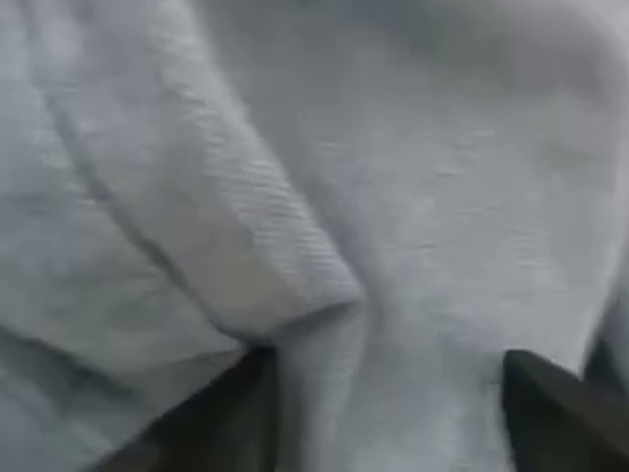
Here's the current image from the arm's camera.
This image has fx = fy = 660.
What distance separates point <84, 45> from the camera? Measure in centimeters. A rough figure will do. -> 8cm
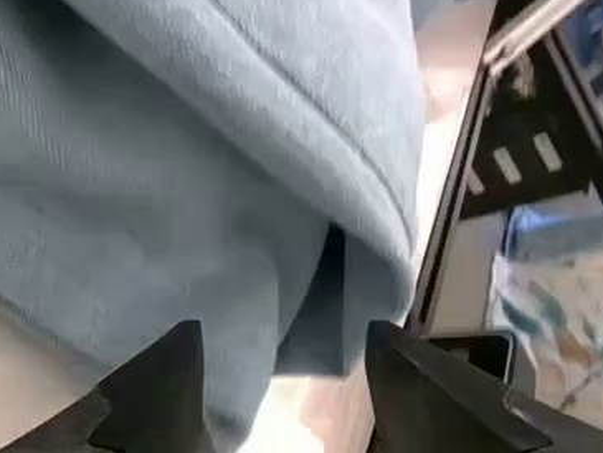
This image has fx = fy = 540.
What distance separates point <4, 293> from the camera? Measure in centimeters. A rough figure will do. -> 13cm
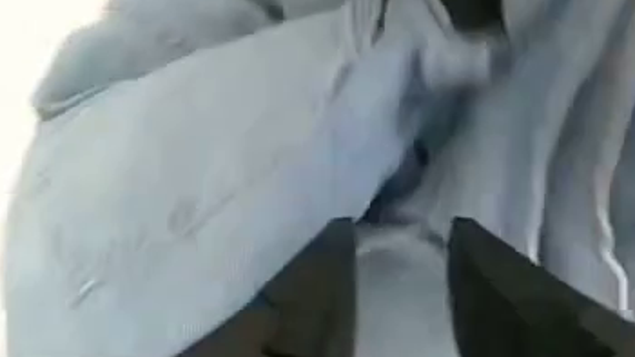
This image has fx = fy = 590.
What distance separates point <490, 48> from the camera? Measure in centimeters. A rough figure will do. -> 13cm
